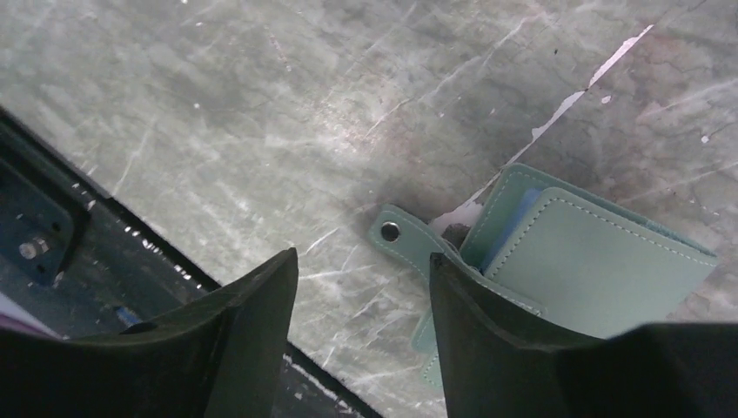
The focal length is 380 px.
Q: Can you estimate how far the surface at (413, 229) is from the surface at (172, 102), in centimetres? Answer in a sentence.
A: It comes to 13 cm.
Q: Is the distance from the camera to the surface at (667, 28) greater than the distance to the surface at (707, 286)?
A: no
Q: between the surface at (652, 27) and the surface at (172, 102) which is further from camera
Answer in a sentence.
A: My answer is the surface at (172, 102).
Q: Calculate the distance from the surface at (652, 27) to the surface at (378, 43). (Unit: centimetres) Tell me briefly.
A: 9 cm or so.
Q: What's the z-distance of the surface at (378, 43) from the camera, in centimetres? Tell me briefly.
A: Approximately 15 cm.
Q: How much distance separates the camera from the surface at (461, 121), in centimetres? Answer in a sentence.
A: It's about 15 cm away.
